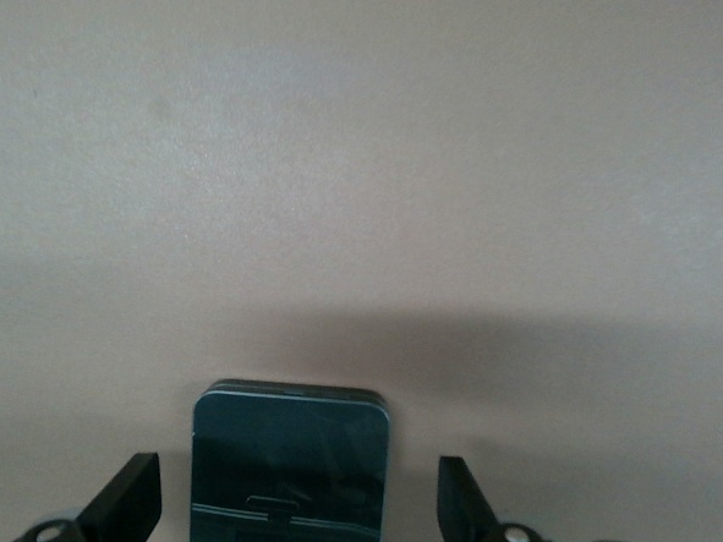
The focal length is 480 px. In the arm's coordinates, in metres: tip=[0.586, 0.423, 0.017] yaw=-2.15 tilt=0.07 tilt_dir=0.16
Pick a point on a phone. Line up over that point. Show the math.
Phone: at (289, 483)
Going straight down, the gripper lands at: (305, 460)
Offset right in the image: about -0.006 m
Offset up in the image: about -0.009 m
Image right, in the arm's axes = (cos(yaw), sin(yaw)) = (cos(-2.15), sin(-2.15)) = (-0.547, -0.837)
Image up, in the arm's axes = (-sin(yaw), cos(yaw)) = (0.837, -0.547)
Move = offset right * image right + offset up * image up = -0.006 * (-0.547, -0.837) + (-0.009) * (0.837, -0.547) = (-0.004, 0.010) m
Target = tip + move = (0.586, 0.423) + (-0.004, 0.010) = (0.582, 0.433) m
Length of the move = sqrt((-0.004)^2 + 0.010^2) = 0.011 m
Lined up already (within 0.02 m)? 0.011 < 0.02, so yes
